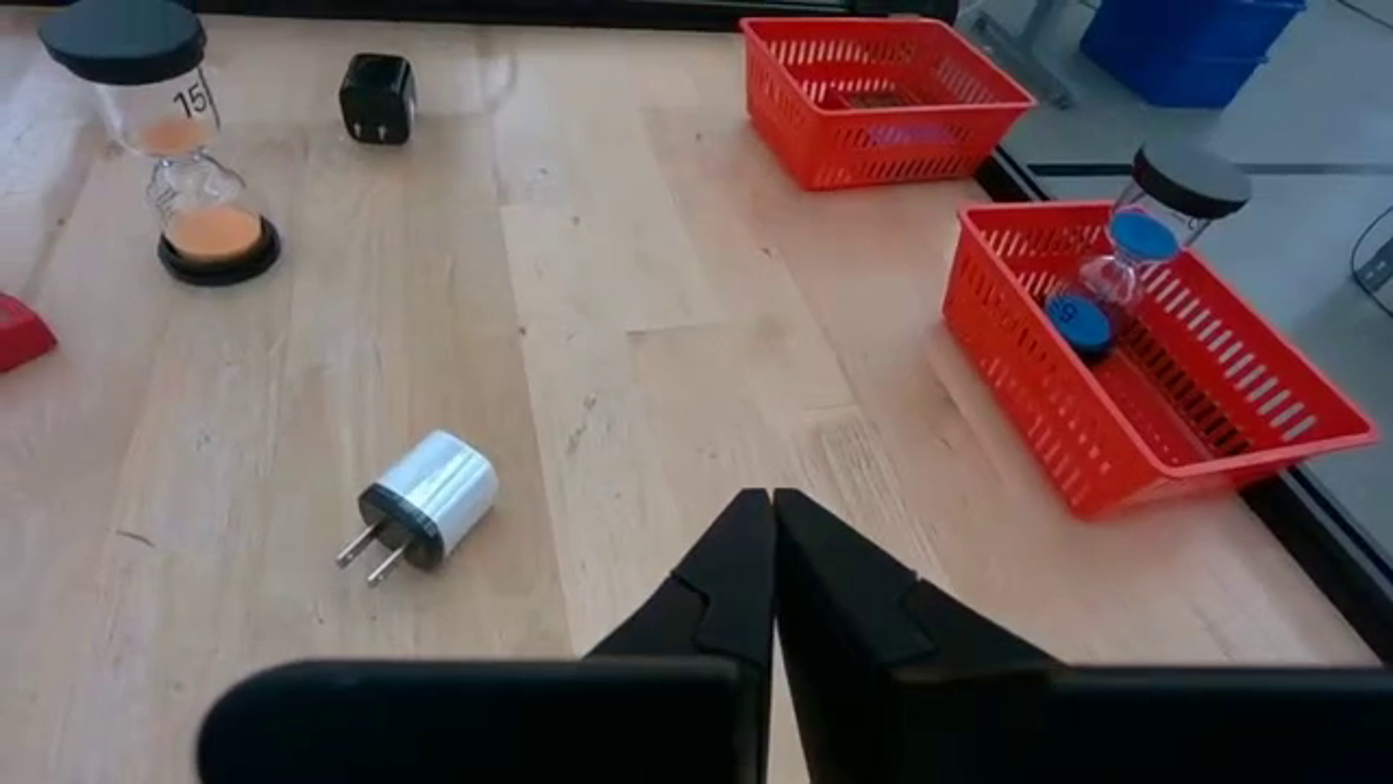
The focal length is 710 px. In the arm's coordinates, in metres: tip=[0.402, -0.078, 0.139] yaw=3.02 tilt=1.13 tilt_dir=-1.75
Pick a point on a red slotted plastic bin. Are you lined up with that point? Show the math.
Red slotted plastic bin: at (1206, 406)
Where the gripper would land if lowered straight down: (682, 780)
Error right in the image ≈ 0.237 m
Error up in the image ≈ 0.158 m
Image right, in the arm's axes = (cos(yaw), sin(yaw)) = (cos(3.02), sin(3.02)) = (-0.993, 0.121)
Image up, in the arm's axes = (-sin(yaw), cos(yaw)) = (-0.121, -0.993)
Move = error right × image right + error up × image up = 0.237 × (-0.993, 0.121) + 0.158 × (-0.121, -0.993) = (-0.254, -0.128) m
New position = tip + move = (0.402, -0.078) + (-0.254, -0.128) = (0.148, -0.206) m
Distance to move = √((-0.254)² + (-0.128)²) = 0.284 m
Lined up (within 0.02 m)? 0.284 ≥ 0.02, so no
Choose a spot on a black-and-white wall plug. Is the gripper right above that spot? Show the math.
Black-and-white wall plug: at (423, 504)
Where the gripper would land if lowered straight down: (682, 780)
Error right in the image ≈ -0.086 m
Error up in the image ≈ 0.067 m
Image right, in the arm's axes = (cos(yaw), sin(yaw)) = (cos(3.02), sin(3.02)) = (-0.993, 0.121)
Image up, in the arm's axes = (-sin(yaw), cos(yaw)) = (-0.121, -0.993)
Move = error right × image right + error up × image up = -0.086 × (-0.993, 0.121) + 0.067 × (-0.121, -0.993) = (0.077, -0.077) m
New position = tip + move = (0.402, -0.078) + (0.077, -0.077) = (0.479, -0.155) m
Distance to move = √(0.077² + (-0.077)²) = 0.109 m
Lined up (within 0.02 m)? 0.109 ≥ 0.02, so no
